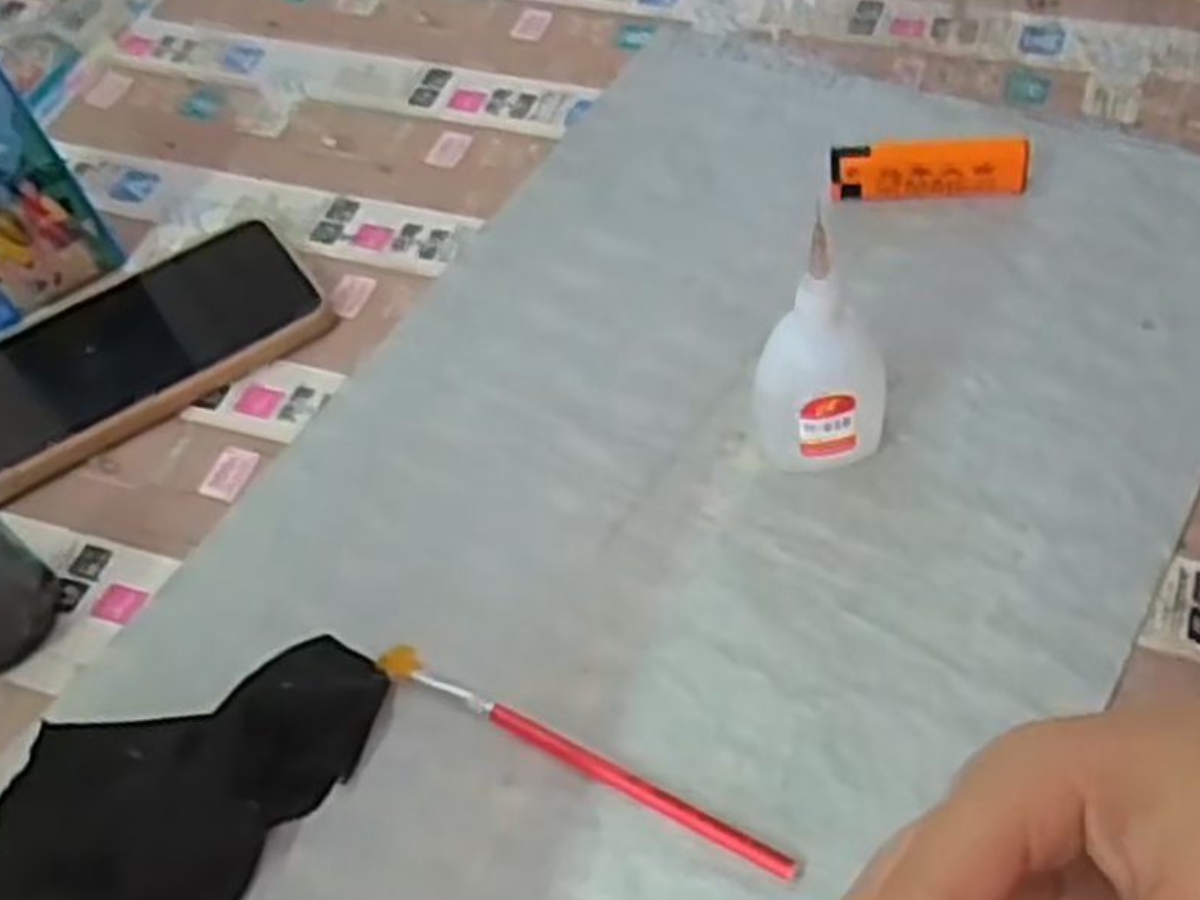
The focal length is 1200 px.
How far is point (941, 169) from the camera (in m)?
0.493
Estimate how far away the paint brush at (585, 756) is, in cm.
37.2
